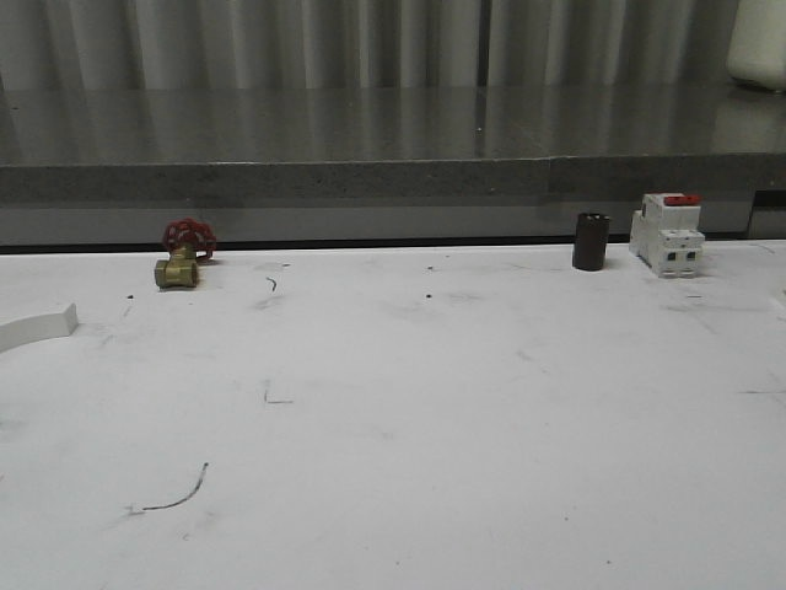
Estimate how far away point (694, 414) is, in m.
0.385
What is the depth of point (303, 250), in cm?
65.6
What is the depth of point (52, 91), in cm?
124.5
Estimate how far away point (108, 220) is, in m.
0.659
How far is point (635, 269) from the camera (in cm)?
59.9
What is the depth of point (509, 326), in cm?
49.5
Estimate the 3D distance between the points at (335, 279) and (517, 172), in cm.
21.5
